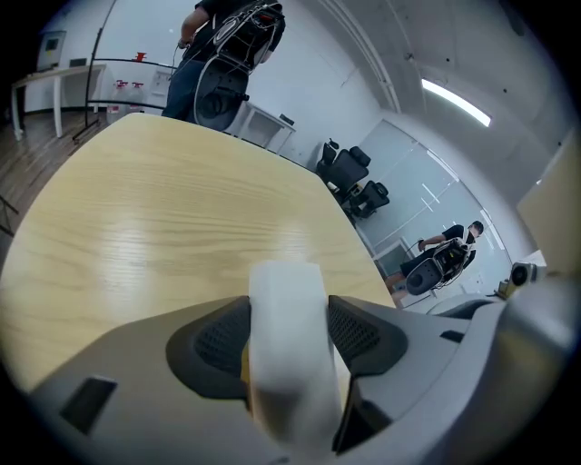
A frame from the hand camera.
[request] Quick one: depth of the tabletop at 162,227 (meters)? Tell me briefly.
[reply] Maybe 0.11 m.
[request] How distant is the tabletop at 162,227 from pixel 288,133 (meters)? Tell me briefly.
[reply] 3.24 m
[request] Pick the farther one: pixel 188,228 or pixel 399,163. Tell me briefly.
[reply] Farther: pixel 399,163
